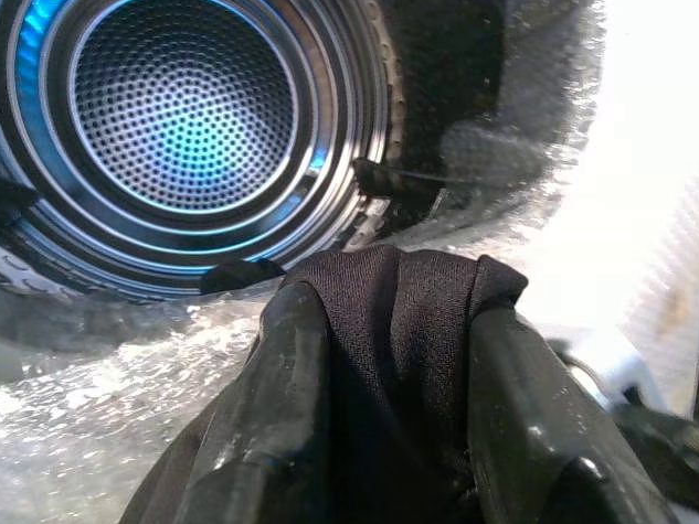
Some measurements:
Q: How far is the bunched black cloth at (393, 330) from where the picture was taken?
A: 86 millimeters
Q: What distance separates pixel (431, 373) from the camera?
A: 85 millimeters
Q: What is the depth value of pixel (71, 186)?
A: 614 millimeters
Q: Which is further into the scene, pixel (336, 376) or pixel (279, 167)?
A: pixel (279, 167)
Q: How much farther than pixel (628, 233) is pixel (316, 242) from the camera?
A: 452 millimeters
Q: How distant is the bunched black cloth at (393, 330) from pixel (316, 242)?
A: 629 millimeters
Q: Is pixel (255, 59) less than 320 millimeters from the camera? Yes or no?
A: no
